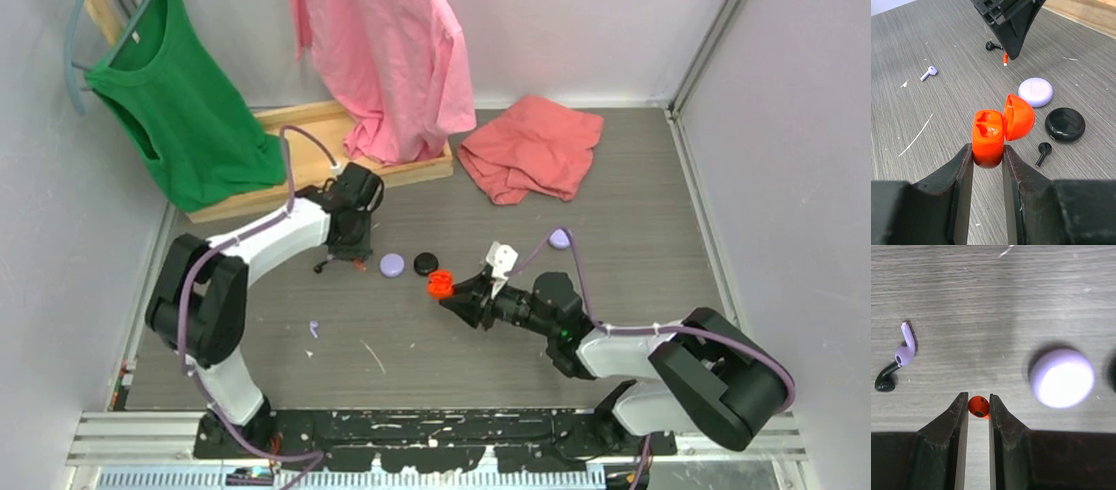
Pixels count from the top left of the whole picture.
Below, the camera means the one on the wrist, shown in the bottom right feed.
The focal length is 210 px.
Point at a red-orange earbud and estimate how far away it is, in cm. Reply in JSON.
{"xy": [979, 406], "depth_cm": 13.9}
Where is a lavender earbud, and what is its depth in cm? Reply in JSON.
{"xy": [905, 349], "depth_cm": 16.2}
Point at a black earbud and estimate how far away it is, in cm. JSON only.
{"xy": [885, 381], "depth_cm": 17.5}
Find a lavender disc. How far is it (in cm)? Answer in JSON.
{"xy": [1062, 378], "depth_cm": 15.6}
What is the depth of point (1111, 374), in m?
0.18
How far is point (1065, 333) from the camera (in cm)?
16.1
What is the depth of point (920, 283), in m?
0.15
